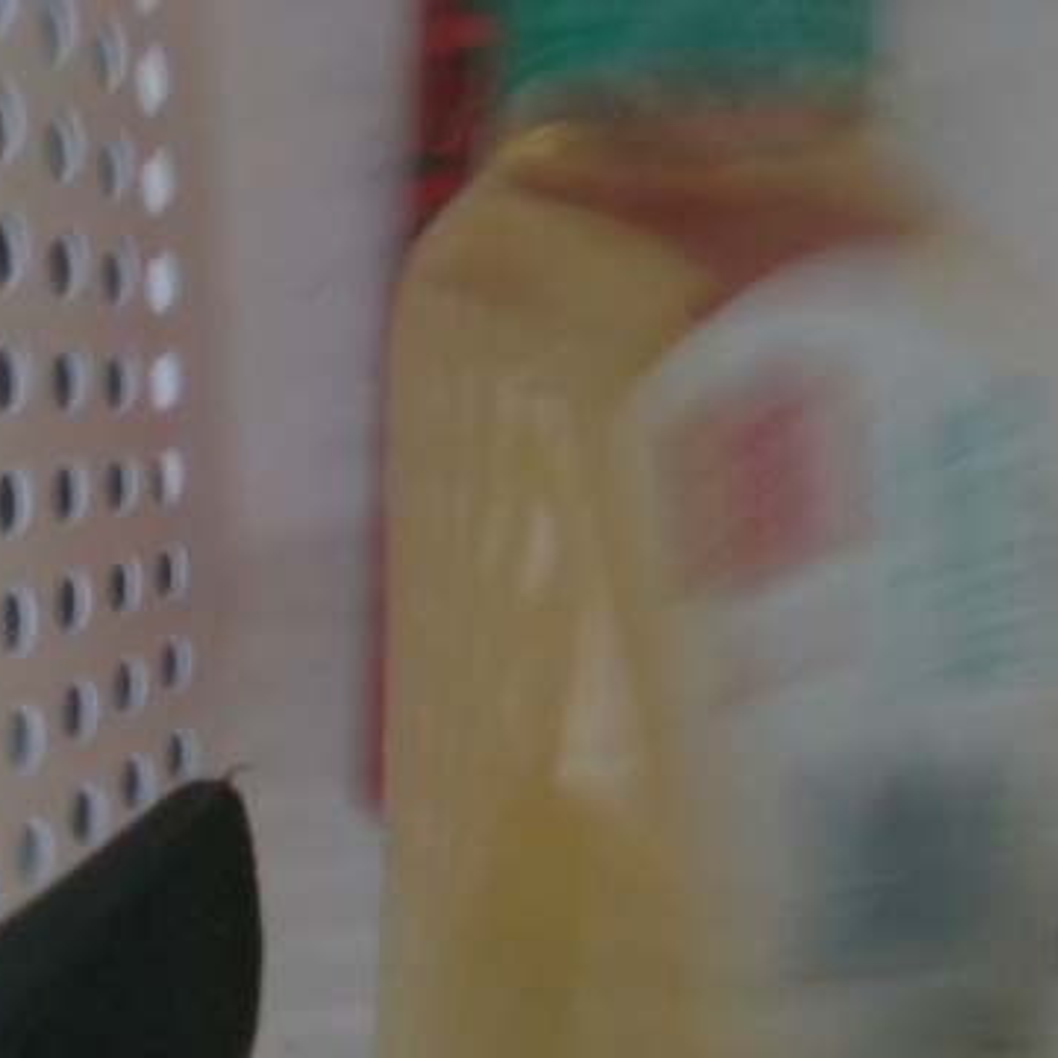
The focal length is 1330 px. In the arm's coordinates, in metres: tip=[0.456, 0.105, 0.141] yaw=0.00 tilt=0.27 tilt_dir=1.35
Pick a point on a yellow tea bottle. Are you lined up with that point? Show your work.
Yellow tea bottle: pixel (645, 559)
Going straight down, the gripper lands at: (641, 804)
Error right in the image ≈ 0.001 m
Error up in the image ≈ 0.026 m
Image right, in the arm's axes = (cos(yaw), sin(yaw)) = (cos(0.00), sin(0.00)) = (1.000, 0.000)
Image up, in the arm's axes = (-sin(yaw), cos(yaw)) = (0.000, 1.000)
Move = error right × image right + error up × image up = 0.001 × (1.000, 0.000) + 0.026 × (0.000, 1.000) = (0.001, 0.026) m
Goal = tip + move = (0.456, 0.105) + (0.001, 0.026) = (0.457, 0.131) m
Distance to move = √(0.001² + 0.026²) = 0.026 m
Lined up (within 0.02 m)? 0.026 ≥ 0.02, so no
